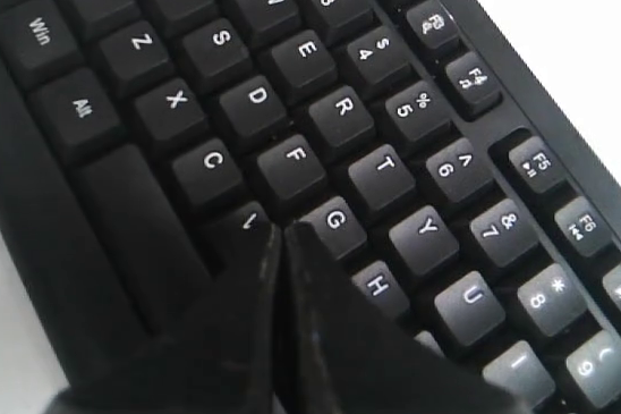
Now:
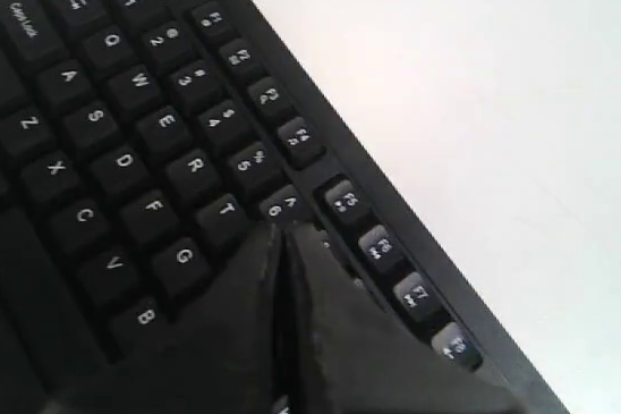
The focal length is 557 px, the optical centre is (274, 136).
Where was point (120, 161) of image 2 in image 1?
[253, 96]
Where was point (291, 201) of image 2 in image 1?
[466, 159]
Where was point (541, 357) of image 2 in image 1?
out of view
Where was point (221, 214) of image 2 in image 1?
[379, 171]
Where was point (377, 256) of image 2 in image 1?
[579, 237]
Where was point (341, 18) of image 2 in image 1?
out of view
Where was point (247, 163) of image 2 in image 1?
[408, 108]
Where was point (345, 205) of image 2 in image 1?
[535, 169]
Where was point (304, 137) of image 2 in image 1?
[479, 79]
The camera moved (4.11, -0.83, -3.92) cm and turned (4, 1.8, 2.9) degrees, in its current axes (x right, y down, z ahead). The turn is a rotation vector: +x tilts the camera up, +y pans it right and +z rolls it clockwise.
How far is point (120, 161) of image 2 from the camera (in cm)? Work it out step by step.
In image 1: (253, 96)
Lens distortion: small
Corrected for the turn = (253, 96) rotated by (-4, -1.8, -2.9) degrees = (235, 136)
Shift in x = 235 - 120 = 115 px
Pixels from centre = 235 - 274 = -39 px
Depth = (focal length × move right - pixels from centre × move ahead) / shift = (557 × 4.11 - (-39) × (-3.92)) / 115 = (2289.27 - 152.88) / 115 = 2136.39 / 115 = 18.6 cm
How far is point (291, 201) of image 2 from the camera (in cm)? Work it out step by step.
In image 1: (466, 159)
Lens distortion: small
Corrected for the turn = (466, 159) rotated by (-4, -1.8, -2.9) degrees = (449, 188)
Shift in x = 449 - 291 = 158 px
Pixels from centre = 449 - 274 = 175 px
Depth = (focal length × move right - pixels from centre × move ahead) / shift = (557 × 4.11 - 175 × (-3.92)) / 158 = (2289.27 - (-686)) / 158 = 2975.27 / 158 = 18.8 cm
